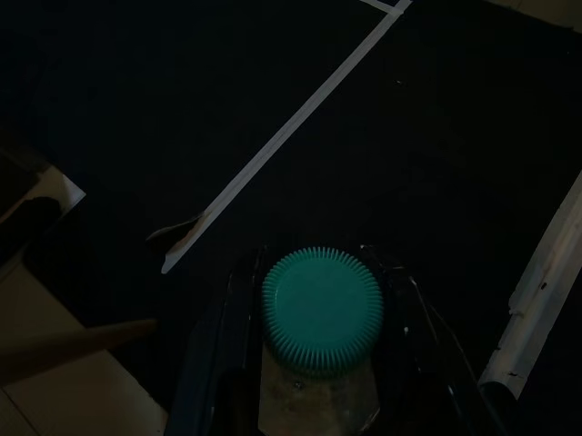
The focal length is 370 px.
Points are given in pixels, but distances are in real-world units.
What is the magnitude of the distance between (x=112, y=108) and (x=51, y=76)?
0.893ft

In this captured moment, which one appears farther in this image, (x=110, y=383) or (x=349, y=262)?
(x=110, y=383)

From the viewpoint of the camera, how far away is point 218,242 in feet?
2.818

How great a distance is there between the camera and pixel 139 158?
3.203 ft

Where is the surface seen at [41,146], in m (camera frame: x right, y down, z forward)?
(-0.707, -0.199, 1.025)

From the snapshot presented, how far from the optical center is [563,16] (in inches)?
40.34

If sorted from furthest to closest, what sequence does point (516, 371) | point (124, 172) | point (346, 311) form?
point (124, 172) → point (516, 371) → point (346, 311)

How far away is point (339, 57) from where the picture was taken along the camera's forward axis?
3.487 feet

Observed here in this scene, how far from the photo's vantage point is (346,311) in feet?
0.255

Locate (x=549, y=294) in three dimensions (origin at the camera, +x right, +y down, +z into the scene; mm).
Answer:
(521, 158, 748)

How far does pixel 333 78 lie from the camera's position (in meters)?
1.032

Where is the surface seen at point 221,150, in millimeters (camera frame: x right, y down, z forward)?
(-190, -176, 964)

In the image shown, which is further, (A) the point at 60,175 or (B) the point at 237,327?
(A) the point at 60,175

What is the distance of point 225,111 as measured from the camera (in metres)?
1.016

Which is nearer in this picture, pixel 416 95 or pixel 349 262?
pixel 349 262

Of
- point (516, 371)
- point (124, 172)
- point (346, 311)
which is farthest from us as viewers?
point (124, 172)

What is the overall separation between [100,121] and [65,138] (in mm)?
107

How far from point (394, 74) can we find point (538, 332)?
2.364ft

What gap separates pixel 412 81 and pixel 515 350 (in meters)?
0.704

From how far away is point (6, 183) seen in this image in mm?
898

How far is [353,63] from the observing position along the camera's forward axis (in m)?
1.051

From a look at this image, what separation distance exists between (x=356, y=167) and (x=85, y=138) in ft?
2.456

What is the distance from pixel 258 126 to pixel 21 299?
2.294 ft
